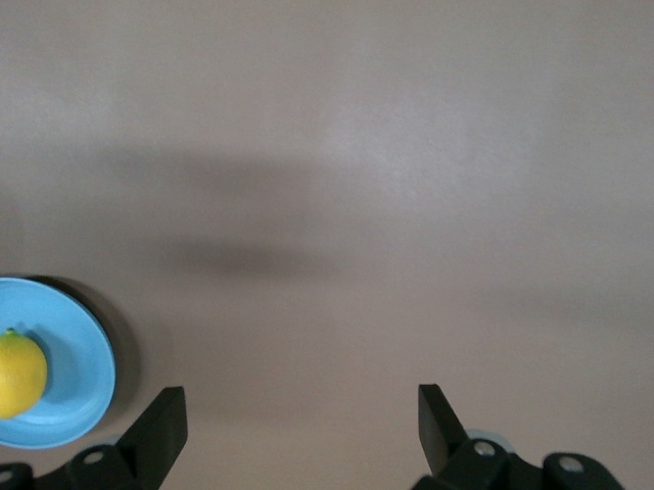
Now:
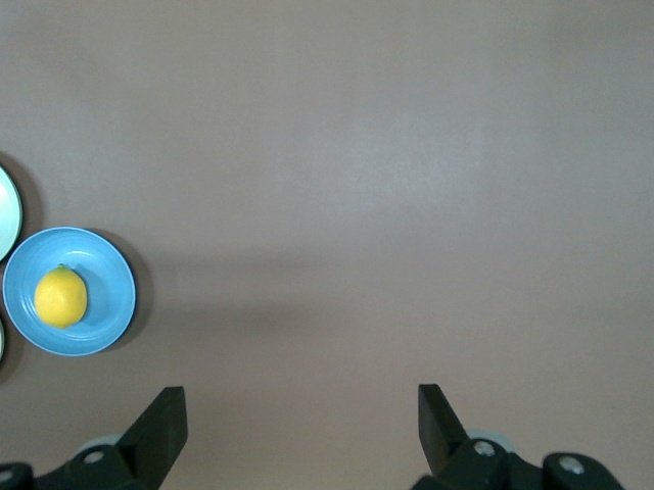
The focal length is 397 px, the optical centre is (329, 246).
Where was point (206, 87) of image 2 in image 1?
[241, 95]
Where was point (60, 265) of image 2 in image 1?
[9, 331]
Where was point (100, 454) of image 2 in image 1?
on the gripper
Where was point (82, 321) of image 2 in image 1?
[42, 400]
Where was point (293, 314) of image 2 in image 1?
[328, 418]
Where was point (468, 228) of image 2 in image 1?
[582, 336]
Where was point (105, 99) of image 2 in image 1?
[86, 95]
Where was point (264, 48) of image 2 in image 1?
[335, 46]
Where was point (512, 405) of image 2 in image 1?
out of view
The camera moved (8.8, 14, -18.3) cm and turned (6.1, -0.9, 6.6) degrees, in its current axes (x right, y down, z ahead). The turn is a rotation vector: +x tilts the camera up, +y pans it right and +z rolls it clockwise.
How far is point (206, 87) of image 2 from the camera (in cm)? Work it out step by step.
In image 1: (241, 95)
Lens distortion: small
Corrected for the turn = (241, 95) rotated by (-6.1, 0.9, -6.6) degrees = (236, 152)
Disparity in y = 152 - 87 = 65 px
Pixels from centre = 152 - 246 = -94 px
Depth = (focal length * move down - pixels from centre * move ahead) / disparity = (397 * 14 - (-94) * (-18.3)) / 65 = (5558 - 1720.2) / 65 = 3837.8 / 65 = 59.0 cm
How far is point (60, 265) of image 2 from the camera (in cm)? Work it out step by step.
In image 1: (9, 331)
Lens distortion: small
Corrected for the turn = (9, 331) rotated by (-6.1, 0.9, -6.6) degrees = (23, 412)
Disparity in y = 412 - 265 = 147 px
Pixels from centre = 412 - 246 = 166 px
Depth = (focal length * move down - pixels from centre * move ahead) / disparity = (397 * 14 - 166 * (-18.3)) / 147 = (5558 - (-3037.8)) / 147 = 8595.8 / 147 = 58.5 cm
